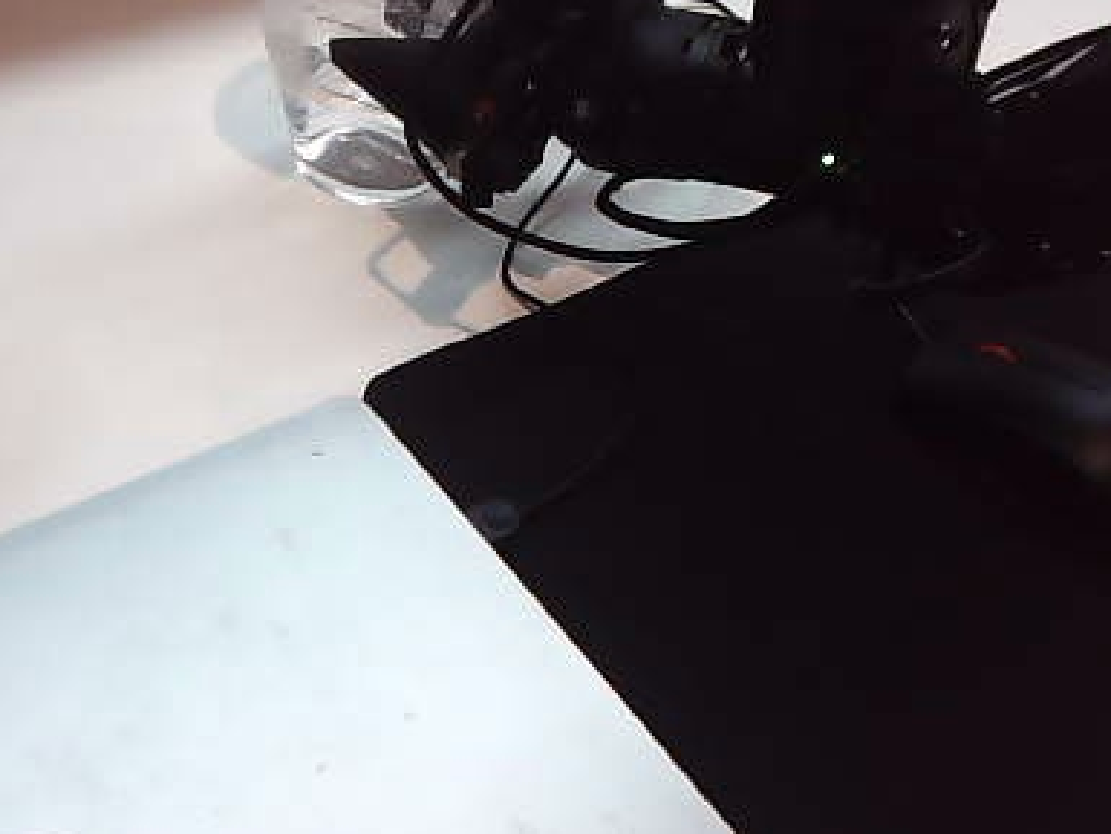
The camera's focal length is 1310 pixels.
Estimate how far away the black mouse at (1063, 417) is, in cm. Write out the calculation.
Real span ≈ 5.7 cm
Edges: (1025, 495), (1093, 358)
Apparent span = √((1093 − 1025)² + (495 − 358)²) = 153 px
Depth = focal length × real span ÷ apparent span = 1310 × 5.7 ÷ 153 = 48.8 cm
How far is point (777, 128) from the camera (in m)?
0.442
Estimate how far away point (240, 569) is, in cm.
39.1
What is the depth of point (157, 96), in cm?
57.9
